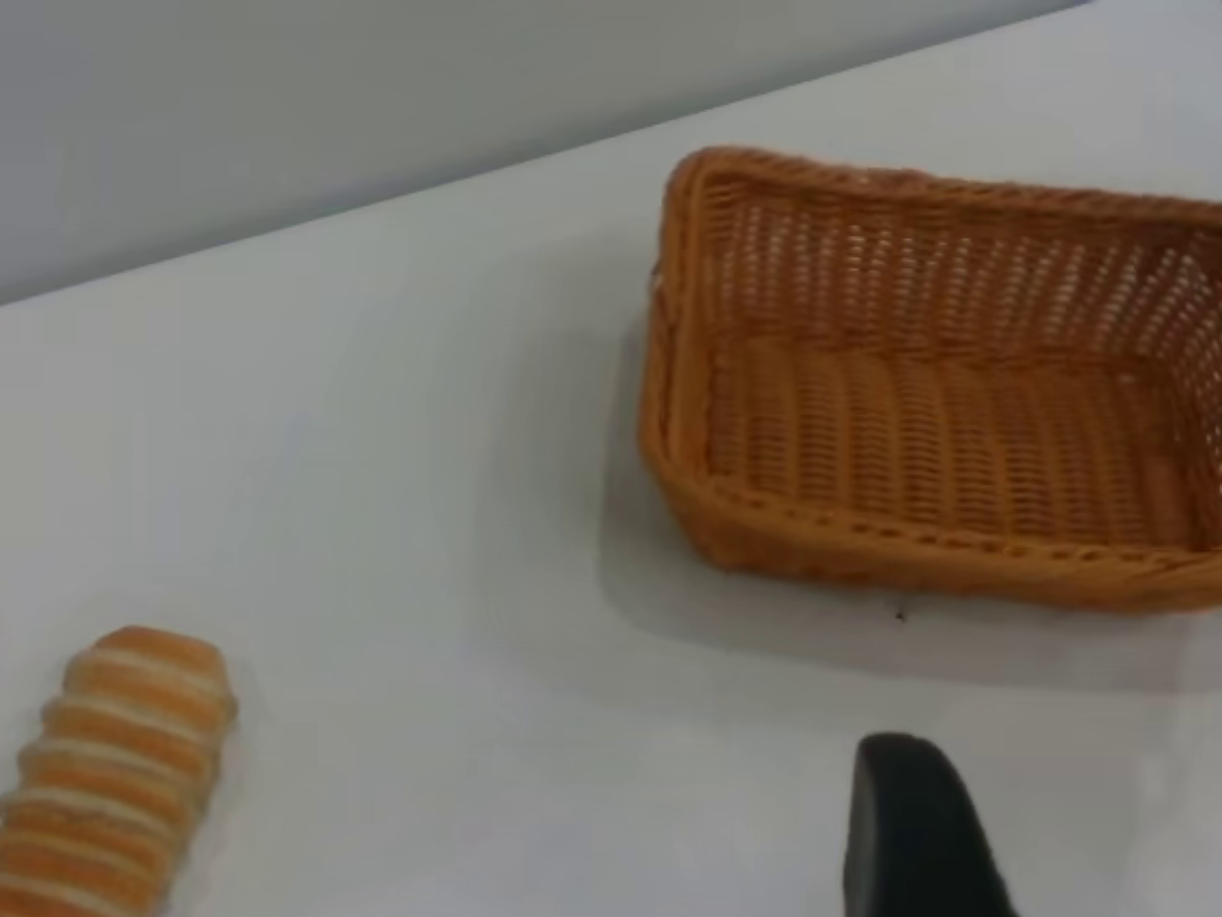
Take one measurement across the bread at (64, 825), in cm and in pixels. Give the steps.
Real size ≈ 6.3 cm
Opposite edges: (2, 798), (177, 875)
Size in the image = √((177 − 2)² + (875 − 798)²) = 191 px
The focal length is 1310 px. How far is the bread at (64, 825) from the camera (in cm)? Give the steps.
Distance = focal length × real size / size in the image = 1310 × 6.3 / 191 = 43.2 cm
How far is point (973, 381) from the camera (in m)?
0.65
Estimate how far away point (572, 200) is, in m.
0.72
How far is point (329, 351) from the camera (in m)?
0.63
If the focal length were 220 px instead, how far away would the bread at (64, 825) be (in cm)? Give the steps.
Distance = focal length × real size / size in the image = 220 × 6.3 / 191 = 7.3 cm
